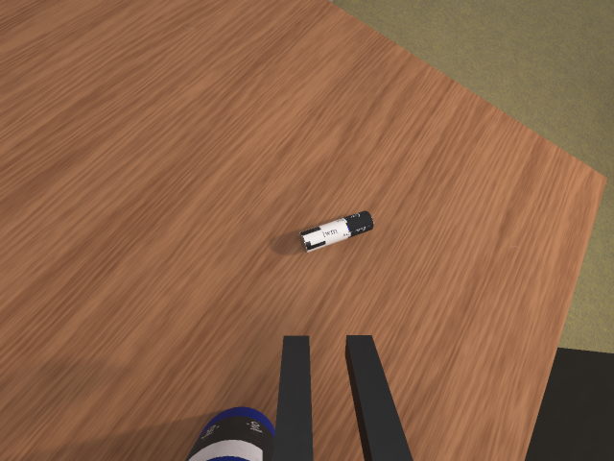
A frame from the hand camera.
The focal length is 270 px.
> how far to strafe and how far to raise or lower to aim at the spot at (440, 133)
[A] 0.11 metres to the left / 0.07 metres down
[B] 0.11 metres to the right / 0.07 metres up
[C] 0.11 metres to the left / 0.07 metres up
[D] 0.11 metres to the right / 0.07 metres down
[B]
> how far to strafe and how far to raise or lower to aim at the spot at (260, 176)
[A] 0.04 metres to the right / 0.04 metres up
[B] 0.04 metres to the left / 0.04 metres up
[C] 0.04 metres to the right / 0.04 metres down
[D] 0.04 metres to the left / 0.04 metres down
[B]
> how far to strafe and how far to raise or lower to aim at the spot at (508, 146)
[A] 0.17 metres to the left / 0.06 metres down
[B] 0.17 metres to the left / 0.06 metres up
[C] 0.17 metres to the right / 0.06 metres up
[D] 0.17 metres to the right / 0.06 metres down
[C]
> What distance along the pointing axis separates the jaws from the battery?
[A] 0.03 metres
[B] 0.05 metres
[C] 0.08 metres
[C]
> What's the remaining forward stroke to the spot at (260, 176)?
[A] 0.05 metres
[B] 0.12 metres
[B]
